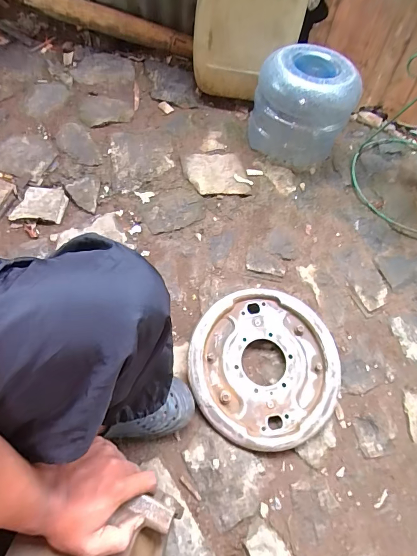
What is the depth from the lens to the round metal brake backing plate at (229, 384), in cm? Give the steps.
Edges: (263, 288), (263, 452)
Real size across the line of sight ≈ 34.1 cm
Size in pixels = 452 - 288 = 164 px
Focal length ≈ 350 px
Distance from the camera = focal length × real size / size in pixels = 350 × 34.1 / 164 = 72.8 cm
